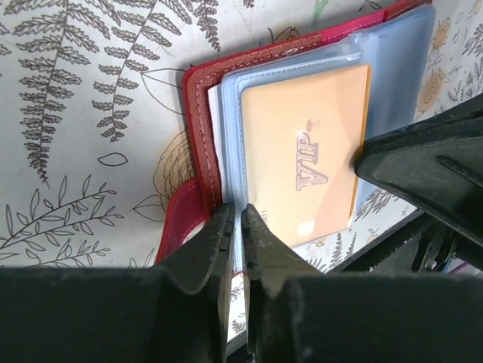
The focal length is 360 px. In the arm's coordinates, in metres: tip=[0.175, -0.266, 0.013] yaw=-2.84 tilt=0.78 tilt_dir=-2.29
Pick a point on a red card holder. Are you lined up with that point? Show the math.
Red card holder: pixel (195, 200)
Spot straight below the gripper: (225, 203)
Offset right in the image ≈ -0.017 m
Offset up in the image ≈ 0.010 m
Image right, in the arm's axes = (cos(yaw), sin(yaw)) = (cos(-2.84), sin(-2.84)) = (-0.955, -0.297)
Image up, in the arm's axes = (-sin(yaw), cos(yaw)) = (0.297, -0.955)
Move = offset right × image right + offset up × image up = -0.017 × (-0.955, -0.297) + 0.010 × (0.297, -0.955) = (0.019, -0.005) m
New position = tip + move = (0.175, -0.266) + (0.019, -0.005) = (0.194, -0.271) m
Distance to move = √(0.019² + (-0.005)²) = 0.01965 m
Lined up (within 0.02 m)? 0.01965 < 0.02, so yes
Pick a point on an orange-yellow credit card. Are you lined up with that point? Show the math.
Orange-yellow credit card: pixel (305, 112)
Spot straight below the gripper: (225, 203)
Offset right in the image ≈ 0.027 m
Offset up in the image ≈ 0.039 m
Image right, in the arm's axes = (cos(yaw), sin(yaw)) = (cos(-2.84), sin(-2.84)) = (-0.955, -0.297)
Image up, in the arm's axes = (-sin(yaw), cos(yaw)) = (0.297, -0.955)
Move = offset right × image right + offset up × image up = 0.027 × (-0.955, -0.297) + 0.039 × (0.297, -0.955) = (-0.014, -0.045) m
New position = tip + move = (0.175, -0.266) + (-0.014, -0.045) = (0.161, -0.311) m
Distance to move = √((-0.014)² + (-0.045)²) = 0.047 m
Lined up (within 0.02 m)? 0.047 ≥ 0.02, so no
